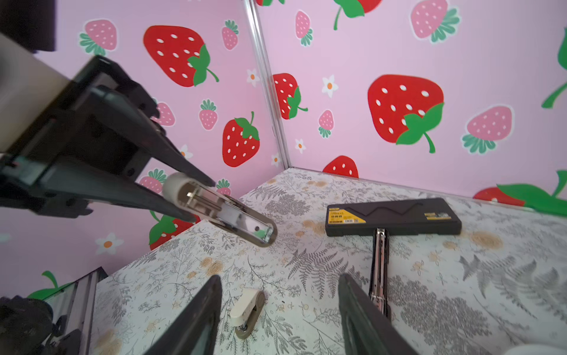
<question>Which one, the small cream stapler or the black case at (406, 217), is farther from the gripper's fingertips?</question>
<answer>black case</answer>
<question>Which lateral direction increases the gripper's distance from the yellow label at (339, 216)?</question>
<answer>left</answer>
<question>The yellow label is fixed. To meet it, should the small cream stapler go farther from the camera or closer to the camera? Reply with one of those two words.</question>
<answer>farther</answer>
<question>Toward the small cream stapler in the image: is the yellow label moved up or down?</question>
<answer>down</answer>
